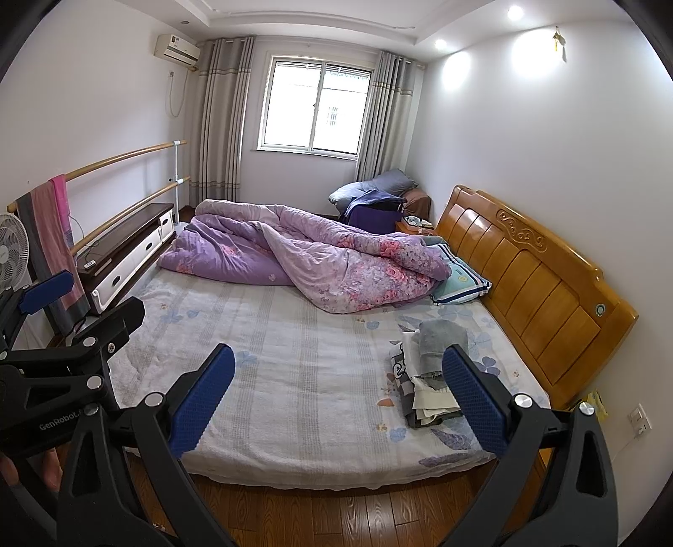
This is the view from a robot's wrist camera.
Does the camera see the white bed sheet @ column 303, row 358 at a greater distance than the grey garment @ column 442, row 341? yes
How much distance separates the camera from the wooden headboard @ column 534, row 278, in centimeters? 107.5 cm
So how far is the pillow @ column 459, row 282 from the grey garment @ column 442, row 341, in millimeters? 772 mm
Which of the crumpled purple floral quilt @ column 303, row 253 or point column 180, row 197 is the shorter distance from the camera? the crumpled purple floral quilt @ column 303, row 253
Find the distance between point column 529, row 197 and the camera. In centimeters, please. 123.8 cm
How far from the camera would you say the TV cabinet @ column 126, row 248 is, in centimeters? 161.9 cm
